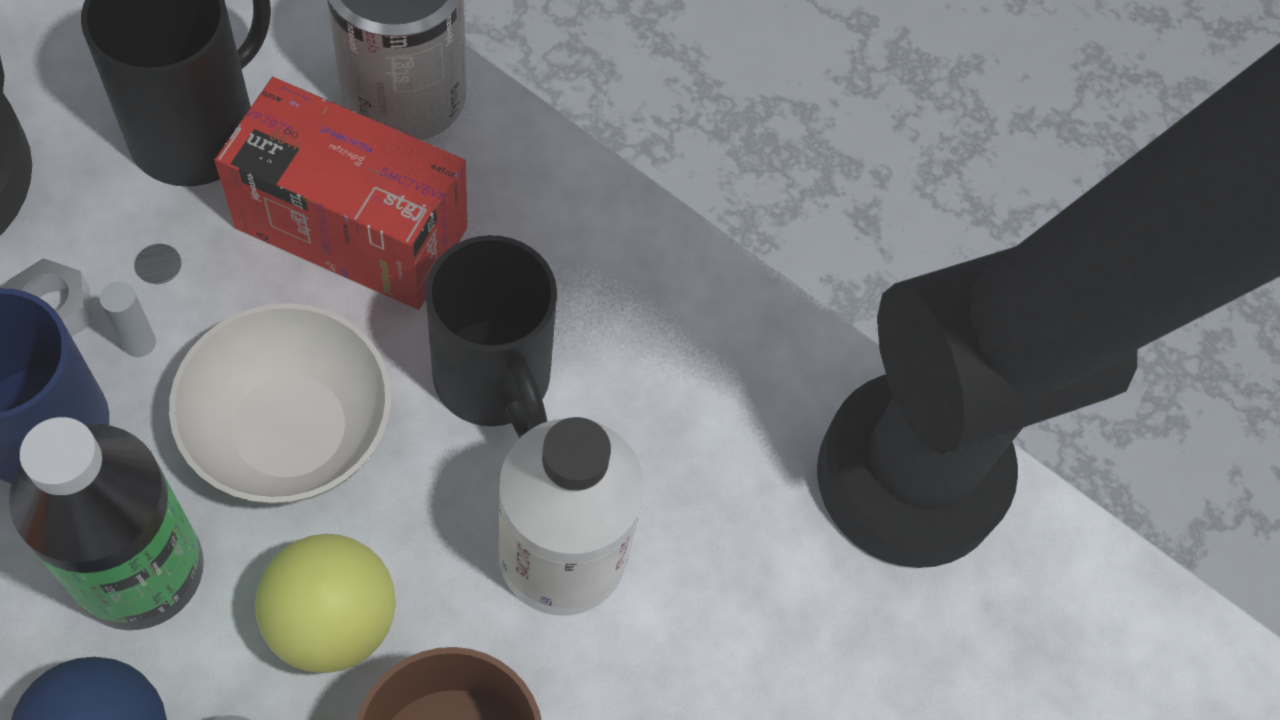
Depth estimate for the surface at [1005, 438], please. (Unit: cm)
70.7 centimeters
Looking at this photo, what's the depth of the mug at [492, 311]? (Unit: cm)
83.7 centimeters
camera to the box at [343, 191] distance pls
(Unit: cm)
79.5 centimeters
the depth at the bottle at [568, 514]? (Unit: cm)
68.1 centimeters
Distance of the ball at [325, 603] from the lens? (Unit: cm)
70.8 centimeters
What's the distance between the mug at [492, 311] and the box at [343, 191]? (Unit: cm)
10.5 centimeters
